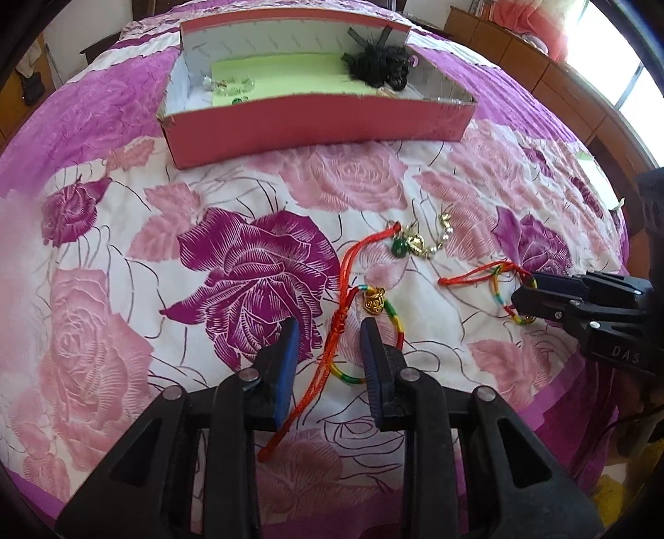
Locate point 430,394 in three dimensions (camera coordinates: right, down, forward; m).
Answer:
(0.030, 0.038, 0.064)

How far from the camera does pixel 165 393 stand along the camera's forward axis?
6.4 cm

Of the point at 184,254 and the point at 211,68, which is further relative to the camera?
the point at 211,68

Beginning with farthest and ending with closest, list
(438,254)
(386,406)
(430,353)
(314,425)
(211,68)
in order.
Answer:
(211,68), (438,254), (430,353), (314,425), (386,406)

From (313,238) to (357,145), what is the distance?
99 millimetres

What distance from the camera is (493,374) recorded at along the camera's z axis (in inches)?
4.44

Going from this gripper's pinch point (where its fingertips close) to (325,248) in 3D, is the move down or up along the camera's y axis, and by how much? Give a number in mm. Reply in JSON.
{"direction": "up", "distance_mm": 44}

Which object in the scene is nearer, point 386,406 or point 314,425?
point 386,406

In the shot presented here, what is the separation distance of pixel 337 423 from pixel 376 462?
0.089 ft

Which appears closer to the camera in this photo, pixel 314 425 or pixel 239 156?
pixel 314 425

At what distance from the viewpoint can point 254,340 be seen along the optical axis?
0.11 m

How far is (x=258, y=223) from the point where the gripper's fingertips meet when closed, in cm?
7.0

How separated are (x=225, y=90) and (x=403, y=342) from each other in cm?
27.3

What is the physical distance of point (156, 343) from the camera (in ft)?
0.31

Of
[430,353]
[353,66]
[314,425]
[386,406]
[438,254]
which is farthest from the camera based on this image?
[353,66]

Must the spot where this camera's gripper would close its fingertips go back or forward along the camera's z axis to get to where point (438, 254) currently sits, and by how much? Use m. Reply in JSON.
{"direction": "forward", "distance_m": 0.019}

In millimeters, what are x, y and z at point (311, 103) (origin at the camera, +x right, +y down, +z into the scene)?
(-10, -102, 138)

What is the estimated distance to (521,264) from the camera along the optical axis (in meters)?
0.15

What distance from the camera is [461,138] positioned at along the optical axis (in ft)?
0.72

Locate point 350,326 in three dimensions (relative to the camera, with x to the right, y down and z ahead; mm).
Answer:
(11, 30, 121)

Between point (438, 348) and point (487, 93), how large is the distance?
0.52m

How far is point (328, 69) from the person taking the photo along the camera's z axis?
242 millimetres

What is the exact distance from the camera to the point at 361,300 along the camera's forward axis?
12.7cm

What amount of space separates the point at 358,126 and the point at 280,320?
14.7 cm

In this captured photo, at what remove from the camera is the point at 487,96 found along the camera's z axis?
338 mm

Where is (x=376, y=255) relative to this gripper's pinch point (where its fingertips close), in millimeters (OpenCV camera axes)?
(27, -40, 10)

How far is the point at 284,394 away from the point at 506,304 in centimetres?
14.5
